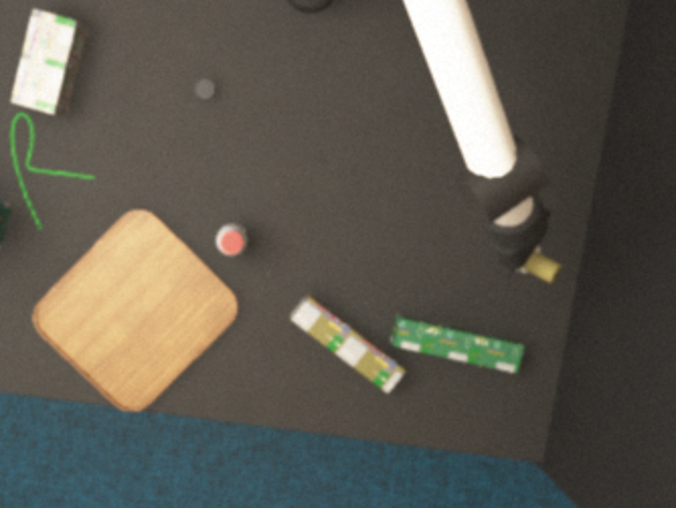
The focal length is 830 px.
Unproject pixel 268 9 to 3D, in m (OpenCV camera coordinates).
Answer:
(-0.106, -0.366, 1.262)

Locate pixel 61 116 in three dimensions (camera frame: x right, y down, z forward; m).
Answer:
(-0.410, -0.205, 1.217)

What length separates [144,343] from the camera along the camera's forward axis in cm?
128.8

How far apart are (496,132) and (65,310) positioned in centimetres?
76.2

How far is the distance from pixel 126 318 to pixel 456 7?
75.8 cm

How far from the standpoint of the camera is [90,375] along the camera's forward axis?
4.212 feet

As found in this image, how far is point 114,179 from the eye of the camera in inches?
49.70

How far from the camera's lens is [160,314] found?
1.286 meters

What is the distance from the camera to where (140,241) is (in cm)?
127.2

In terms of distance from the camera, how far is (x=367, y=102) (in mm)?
1290

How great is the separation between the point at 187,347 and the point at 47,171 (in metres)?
0.347

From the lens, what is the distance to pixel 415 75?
1293 mm

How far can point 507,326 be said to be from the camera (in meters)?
1.345

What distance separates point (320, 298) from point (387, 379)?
0.162m

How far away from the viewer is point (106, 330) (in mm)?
1280

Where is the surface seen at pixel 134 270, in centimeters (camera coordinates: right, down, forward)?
(-31.6, 2.5, 127.5)
